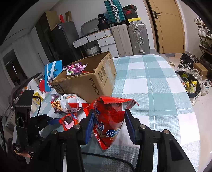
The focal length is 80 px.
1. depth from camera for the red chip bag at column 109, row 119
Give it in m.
0.101 m
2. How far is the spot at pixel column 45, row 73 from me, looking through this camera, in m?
0.601 m
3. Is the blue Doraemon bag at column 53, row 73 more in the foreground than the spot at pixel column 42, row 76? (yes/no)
yes
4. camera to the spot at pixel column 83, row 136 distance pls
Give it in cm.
6.5 cm
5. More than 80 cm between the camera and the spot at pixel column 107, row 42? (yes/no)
yes
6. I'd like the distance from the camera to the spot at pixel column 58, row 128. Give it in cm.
22.2 cm
